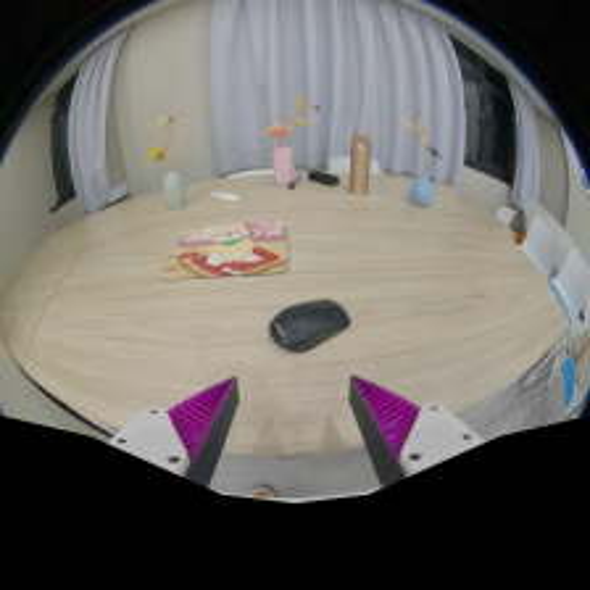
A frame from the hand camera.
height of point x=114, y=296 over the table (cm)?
0.0
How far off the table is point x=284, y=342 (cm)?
1.9
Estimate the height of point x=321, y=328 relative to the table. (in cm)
2.0
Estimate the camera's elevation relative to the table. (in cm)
25.1
